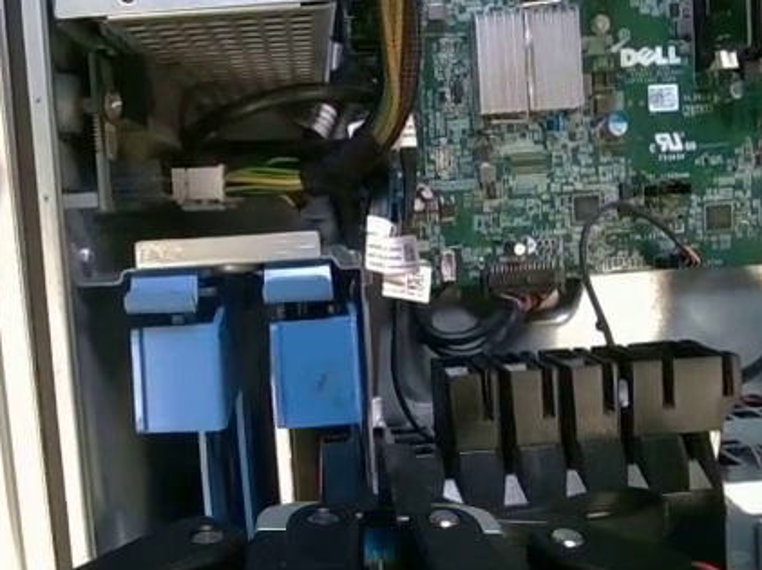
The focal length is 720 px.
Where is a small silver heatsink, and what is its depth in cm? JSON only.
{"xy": [529, 69], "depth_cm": 29.8}
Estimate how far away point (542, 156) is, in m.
0.31
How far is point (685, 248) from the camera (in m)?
0.29
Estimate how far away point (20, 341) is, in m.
0.34
